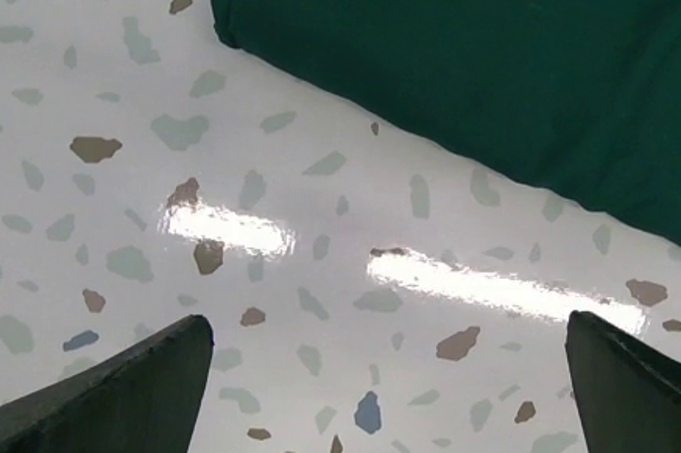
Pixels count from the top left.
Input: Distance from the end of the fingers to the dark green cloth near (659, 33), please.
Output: Roughly 6.9 inches.
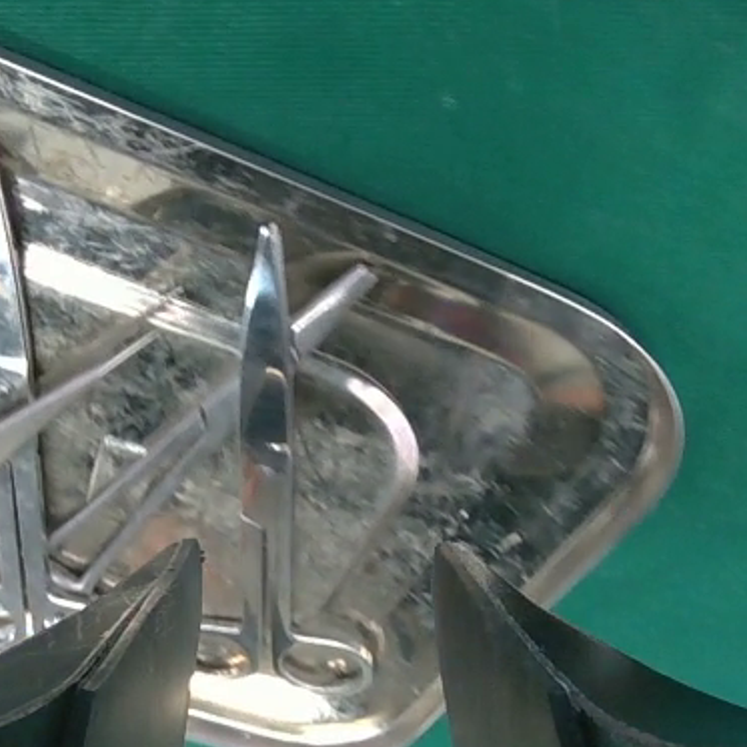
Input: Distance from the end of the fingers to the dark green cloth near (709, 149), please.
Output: Roughly 3.6 inches.
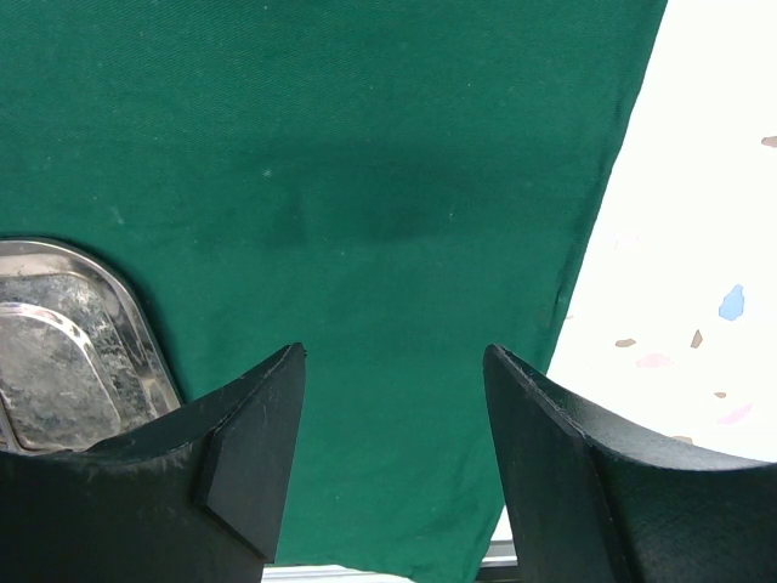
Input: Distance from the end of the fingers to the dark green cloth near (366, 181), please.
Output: Roughly 2.8 inches.
